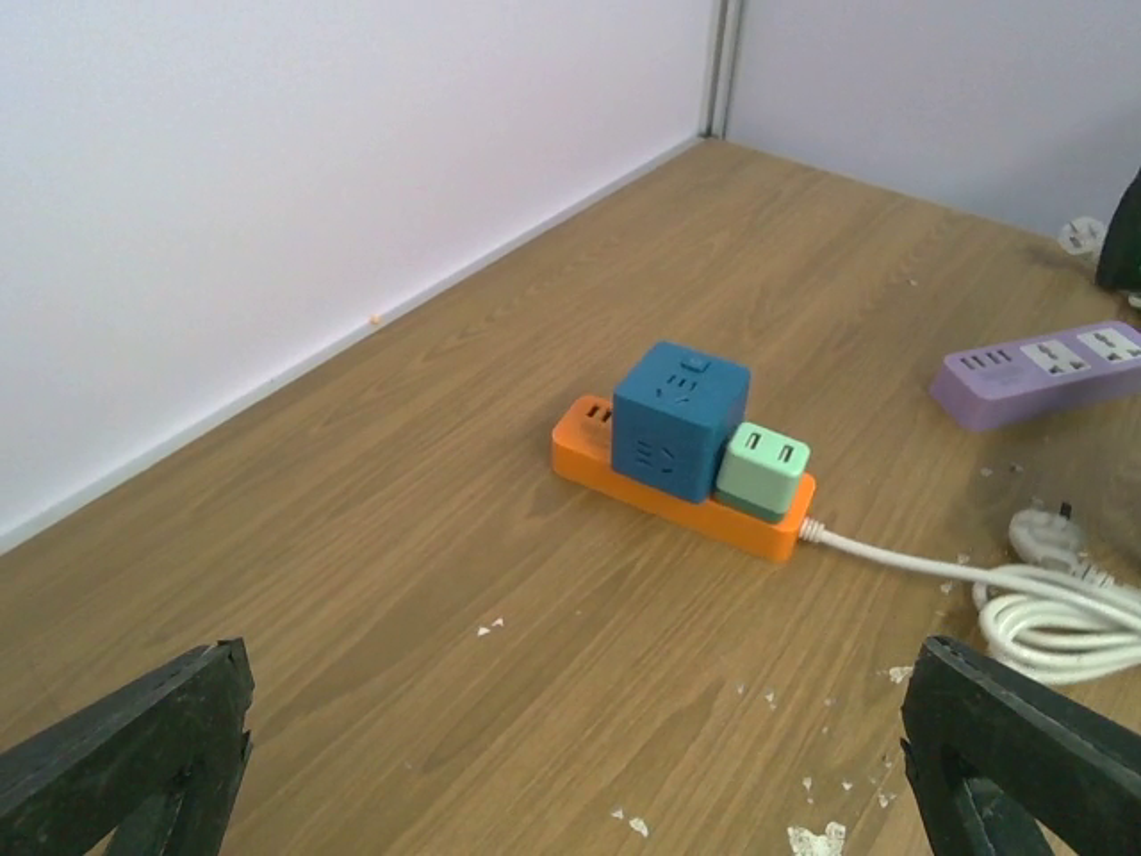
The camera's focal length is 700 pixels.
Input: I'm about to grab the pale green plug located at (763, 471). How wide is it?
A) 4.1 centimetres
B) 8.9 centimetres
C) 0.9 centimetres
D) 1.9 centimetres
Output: A
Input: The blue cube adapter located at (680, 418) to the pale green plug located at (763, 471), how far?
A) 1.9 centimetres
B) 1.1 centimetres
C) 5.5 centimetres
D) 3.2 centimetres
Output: C
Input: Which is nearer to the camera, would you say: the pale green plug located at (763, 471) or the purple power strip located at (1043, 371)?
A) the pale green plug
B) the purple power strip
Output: A
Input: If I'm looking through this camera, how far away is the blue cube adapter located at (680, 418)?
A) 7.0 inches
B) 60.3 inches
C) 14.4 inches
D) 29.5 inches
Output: C
